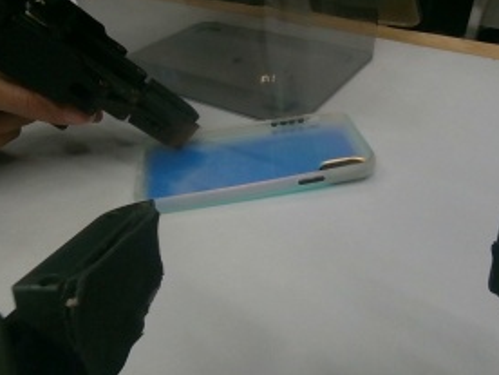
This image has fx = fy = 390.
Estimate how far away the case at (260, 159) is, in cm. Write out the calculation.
Physical span ≈ 15.2 cm
Endpoints: (139, 180), (365, 142)
Apparent span = sqrt((365 - 139)^2 + (180 - 142)^2) = 229 px
Depth = focal length * physical span / apparent span = 390 * 15.2 / 229 = 25.9 cm
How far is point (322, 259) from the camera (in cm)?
19.9
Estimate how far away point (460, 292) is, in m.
0.182
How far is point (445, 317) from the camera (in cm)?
17.3
